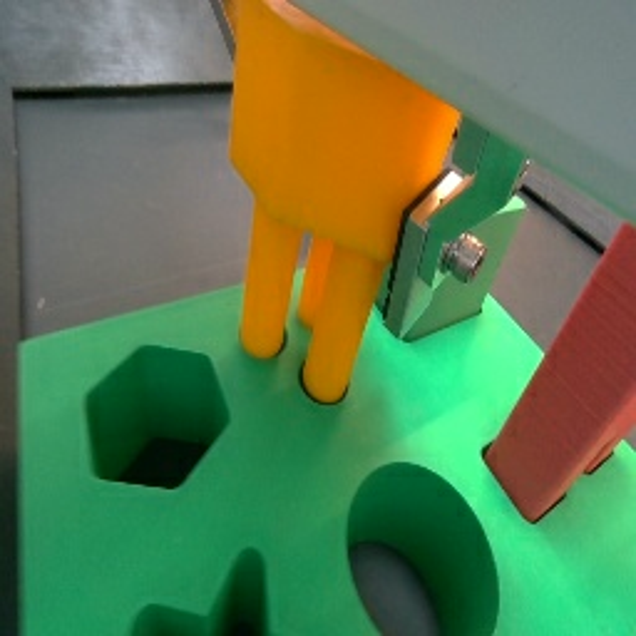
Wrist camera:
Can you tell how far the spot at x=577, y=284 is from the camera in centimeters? 35.6
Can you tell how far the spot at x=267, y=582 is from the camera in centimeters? 11.8
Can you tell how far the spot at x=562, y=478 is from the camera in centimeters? 13.2
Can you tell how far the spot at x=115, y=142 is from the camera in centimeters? 36.2
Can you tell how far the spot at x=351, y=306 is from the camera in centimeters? 14.0
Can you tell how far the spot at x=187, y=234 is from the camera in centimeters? 29.8
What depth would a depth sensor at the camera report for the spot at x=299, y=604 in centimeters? 11.5
